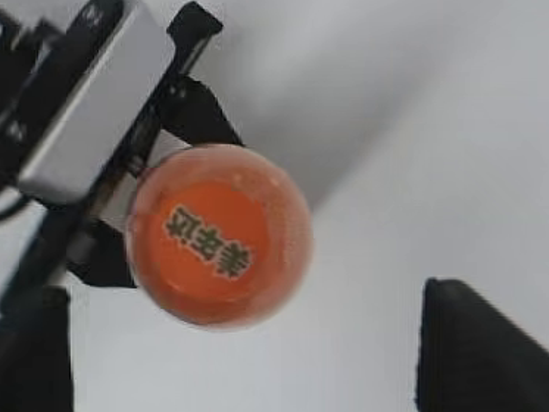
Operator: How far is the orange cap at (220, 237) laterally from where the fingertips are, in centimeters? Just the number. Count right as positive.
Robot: -0.7
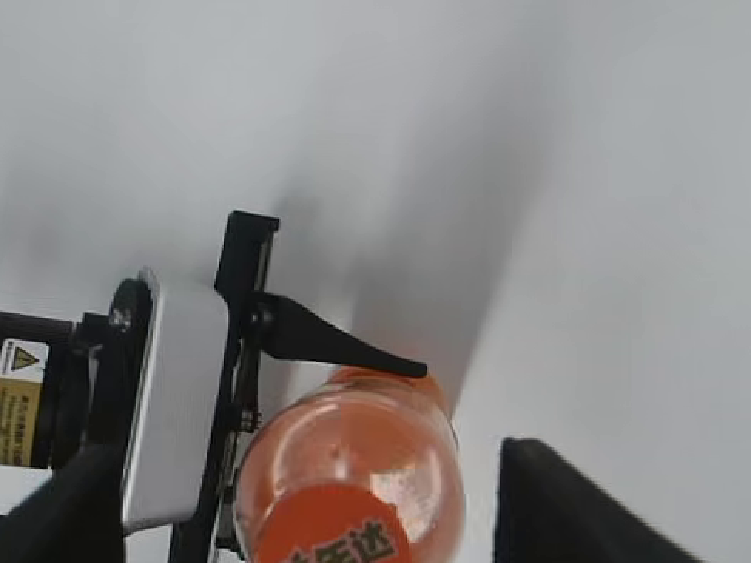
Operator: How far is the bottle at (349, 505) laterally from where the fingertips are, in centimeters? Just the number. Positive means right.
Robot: +0.7
